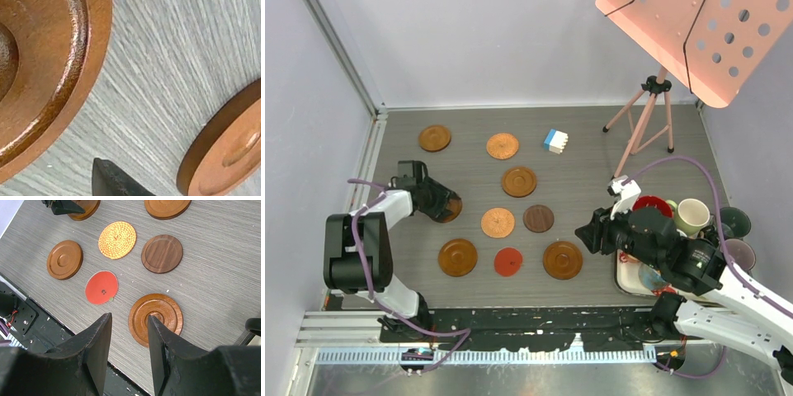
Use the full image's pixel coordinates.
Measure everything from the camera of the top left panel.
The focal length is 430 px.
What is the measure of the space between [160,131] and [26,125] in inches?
4.12

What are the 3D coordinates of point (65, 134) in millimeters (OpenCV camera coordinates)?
(-29, 16, 185)

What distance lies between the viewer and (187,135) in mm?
270

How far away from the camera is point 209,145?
0.276m

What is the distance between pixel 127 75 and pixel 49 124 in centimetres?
4.8

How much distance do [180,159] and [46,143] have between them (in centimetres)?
13.6

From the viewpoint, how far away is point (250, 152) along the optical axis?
0.339 m

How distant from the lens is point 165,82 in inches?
8.47

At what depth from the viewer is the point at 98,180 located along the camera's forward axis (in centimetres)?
12.7

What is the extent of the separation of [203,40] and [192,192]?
0.417 ft

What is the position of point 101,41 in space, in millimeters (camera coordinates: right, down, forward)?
(-11, -20, 151)

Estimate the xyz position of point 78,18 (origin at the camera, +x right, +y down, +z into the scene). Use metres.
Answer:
(-0.017, -0.026, 0.137)

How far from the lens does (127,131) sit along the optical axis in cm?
21.9

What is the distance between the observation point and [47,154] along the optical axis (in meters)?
0.185

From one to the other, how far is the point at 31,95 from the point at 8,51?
0.90 inches

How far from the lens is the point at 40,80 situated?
0.472 ft

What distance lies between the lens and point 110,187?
10.9 cm
